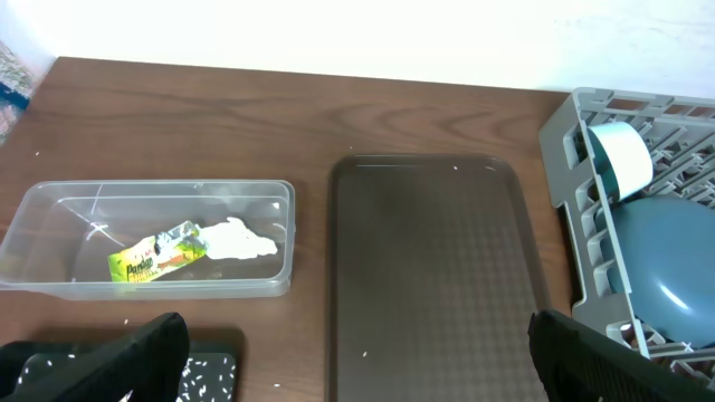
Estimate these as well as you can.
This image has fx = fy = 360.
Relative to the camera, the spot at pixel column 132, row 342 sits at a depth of 0.074 metres.
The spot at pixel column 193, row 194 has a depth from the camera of 0.467 metres.
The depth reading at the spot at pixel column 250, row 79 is 0.665 metres.
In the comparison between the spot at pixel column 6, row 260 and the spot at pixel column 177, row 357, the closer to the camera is the spot at pixel column 177, row 357.
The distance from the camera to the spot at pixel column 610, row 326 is 0.427 metres.
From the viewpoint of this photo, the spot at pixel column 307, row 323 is 0.469 metres away.
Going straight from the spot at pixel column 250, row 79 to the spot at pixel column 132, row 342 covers 0.660 metres.
